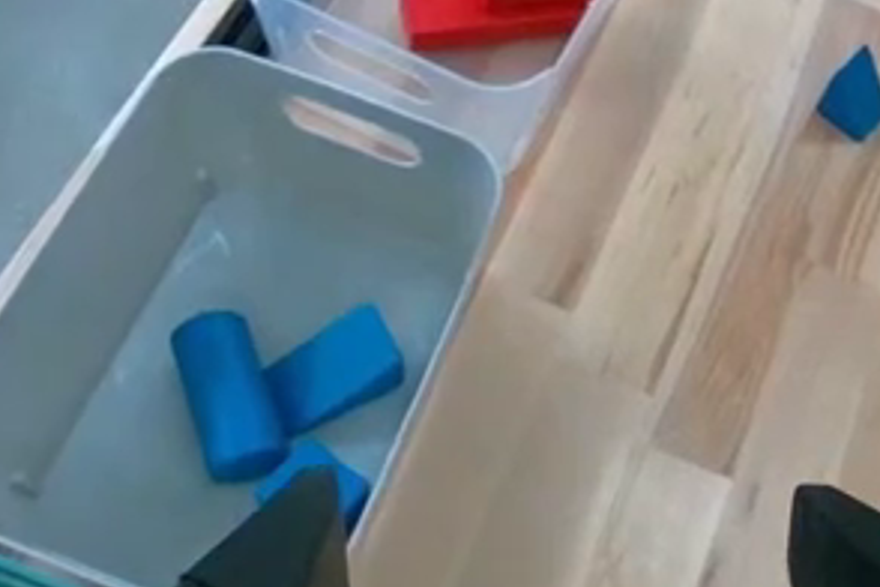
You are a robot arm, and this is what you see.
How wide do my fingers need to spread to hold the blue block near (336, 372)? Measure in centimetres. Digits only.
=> 3.3
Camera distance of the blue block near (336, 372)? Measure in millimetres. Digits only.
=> 392
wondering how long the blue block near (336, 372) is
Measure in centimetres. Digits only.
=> 5.5
